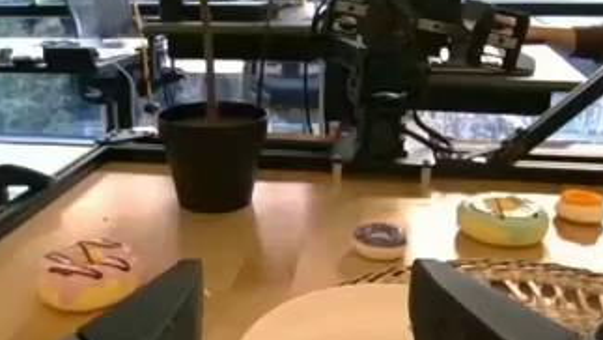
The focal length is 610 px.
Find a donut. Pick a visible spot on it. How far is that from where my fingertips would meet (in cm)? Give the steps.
Where the fingertips would meet: at (313, 288), depth ~ 11.0 cm
Donut: at (88, 269), depth ~ 43.8 cm
Ahead = object depth - fingertip depth = 43.8 - 11.0 = 32.8 cm
Right of the fingertips ~ -13.3 cm
Down from the fingertips ~ 4.4 cm
Distance = sqrt(ahead**2 + right**2 + down**2) = sqrt(32.8**2 + (-13.3)**2 + 4.4**2) = 35.7 cm
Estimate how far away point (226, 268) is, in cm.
49.5
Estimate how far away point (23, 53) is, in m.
1.854
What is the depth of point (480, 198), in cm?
57.0
